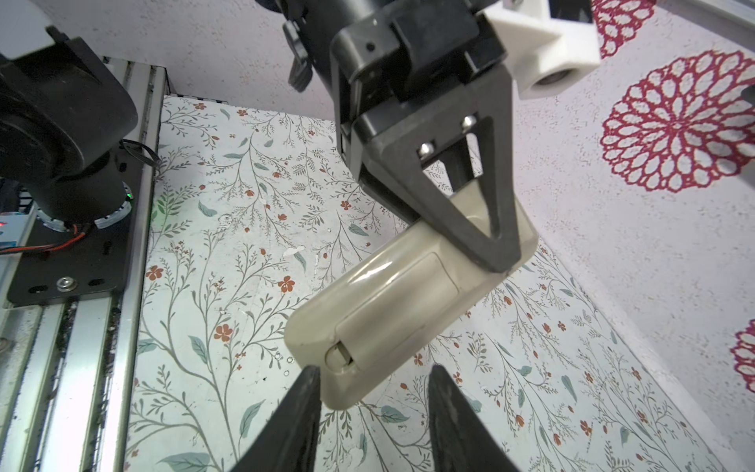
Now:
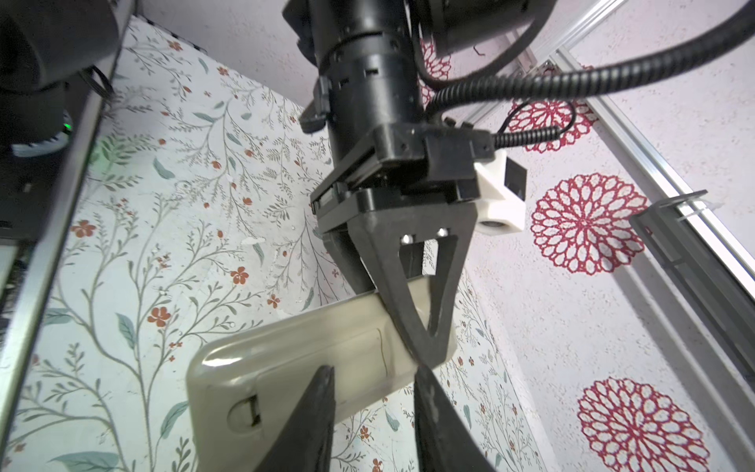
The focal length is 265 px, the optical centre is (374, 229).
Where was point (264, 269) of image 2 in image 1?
[308, 274]
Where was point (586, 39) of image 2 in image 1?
out of view
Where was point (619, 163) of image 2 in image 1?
[710, 32]
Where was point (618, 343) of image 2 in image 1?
out of view
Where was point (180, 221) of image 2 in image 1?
[227, 248]
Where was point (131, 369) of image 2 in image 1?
[207, 381]
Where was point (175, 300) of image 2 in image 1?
[234, 316]
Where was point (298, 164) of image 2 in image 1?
[324, 171]
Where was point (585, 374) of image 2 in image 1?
[732, 314]
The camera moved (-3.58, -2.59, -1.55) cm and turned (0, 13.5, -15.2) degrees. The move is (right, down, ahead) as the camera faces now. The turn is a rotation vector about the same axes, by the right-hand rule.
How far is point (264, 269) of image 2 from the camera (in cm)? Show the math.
Match in image 1: (308, 274)
Lens distortion: small
Without the rotation = (308, 274) rotated by (0, -13.5, 15.2) degrees = (226, 249)
Disparity in x = 226 − 264 = -38 px
Pixels from centre = 226 − 374 = -148 px
Depth = (focal length × move right − pixels from centre × move ahead) ÷ disparity = (265 × (-3.58) − (-148) × (-1.55)) ÷ (-38) = (-948.7 − 229.4) ÷ (-38) = -1178.1 ÷ (-38) = 31.0 cm
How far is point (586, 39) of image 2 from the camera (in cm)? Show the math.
Match in image 1: out of view, so can't triangulate
Estimated depth ≈ 61.6 cm
